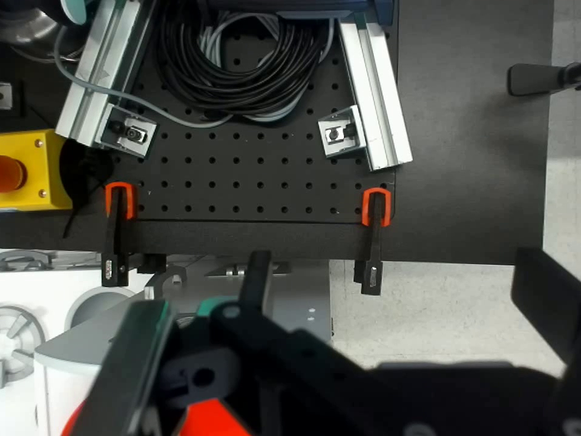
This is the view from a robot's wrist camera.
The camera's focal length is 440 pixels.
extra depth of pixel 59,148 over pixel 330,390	37.1 cm.
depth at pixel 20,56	50.0 cm.
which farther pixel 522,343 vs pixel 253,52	Pixel 522,343.
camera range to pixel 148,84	46.8 cm.
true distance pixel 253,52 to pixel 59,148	21.5 cm.
